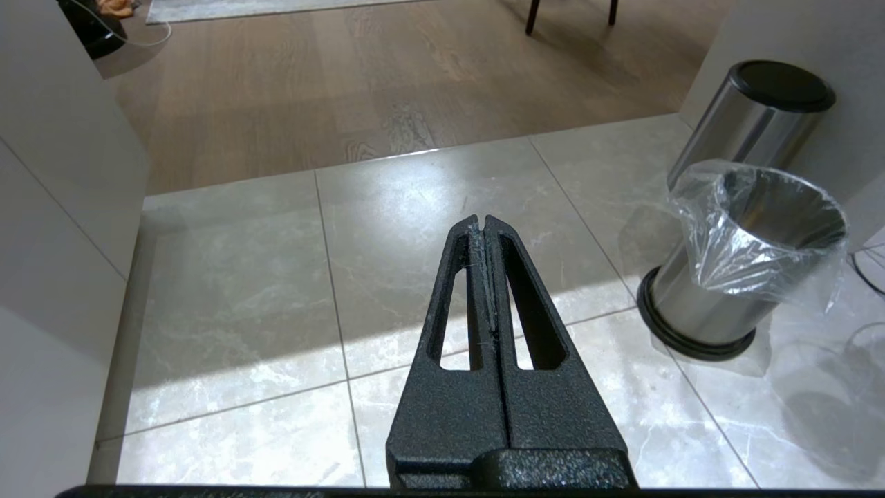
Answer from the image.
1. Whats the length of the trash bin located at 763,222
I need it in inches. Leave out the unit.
14.4
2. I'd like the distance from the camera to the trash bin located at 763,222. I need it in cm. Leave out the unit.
82.0
